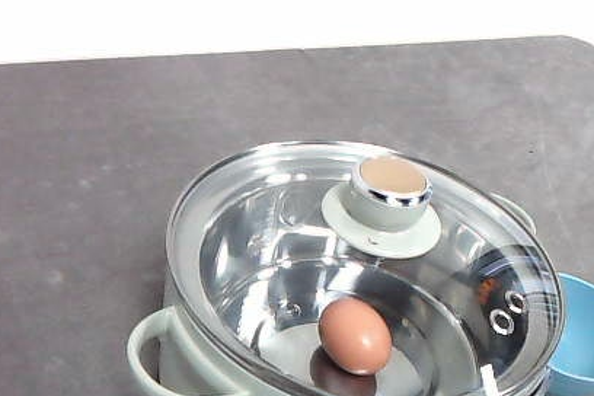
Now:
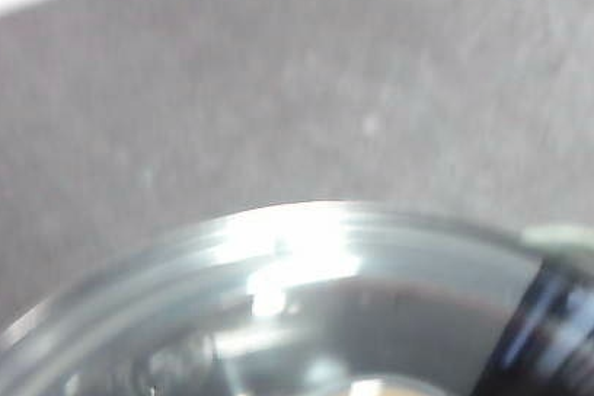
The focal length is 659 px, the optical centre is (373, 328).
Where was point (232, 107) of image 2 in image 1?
[323, 137]
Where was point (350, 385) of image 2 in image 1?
[385, 157]
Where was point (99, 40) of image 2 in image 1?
[249, 83]
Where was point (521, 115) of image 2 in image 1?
[503, 186]
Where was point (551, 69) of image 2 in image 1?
[529, 167]
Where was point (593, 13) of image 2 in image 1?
[566, 145]
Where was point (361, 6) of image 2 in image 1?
[417, 105]
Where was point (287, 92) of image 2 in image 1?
[359, 138]
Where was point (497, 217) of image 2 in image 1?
hidden
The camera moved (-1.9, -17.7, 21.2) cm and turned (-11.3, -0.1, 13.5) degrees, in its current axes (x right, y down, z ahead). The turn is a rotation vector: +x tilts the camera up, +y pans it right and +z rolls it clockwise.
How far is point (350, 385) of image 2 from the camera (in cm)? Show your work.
Match in image 1: (385, 157)
Lens distortion: small
Without the rotation = (385, 157) rotated by (11.3, 0.1, -13.5) degrees = (328, 12)
Parallax in y = 12 − 385 = -373 px
Pixels from centre = 12 − 328 = -316 px
Depth = (focal length × move down − pixels from centre × move ahead) / parallax = (659 × (-17.7) − (-316) × 21.2) / (-373) = (-11664.3 − (-6699.2)) / (-373) = -4965.1 / (-373) = 13.3 cm
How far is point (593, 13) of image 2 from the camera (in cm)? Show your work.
Match in image 1: (566, 145)
Lens distortion: small
Without the rotation = (566, 145) rotated by (11.3, 0.1, -13.5) degrees = (516, -50)
Parallax in x = 516 − 593 = -77 px
Pixels from centre = 516 − 373 = 143 px
Depth = (focal length × move right − pixels from centre × move ahead) / parallax = (659 × (-1.9) − 143 × 21.2) / (-77) = (-1252.1 − 3031.6) / (-77) = -4283.7 / (-77) = 55.6 cm
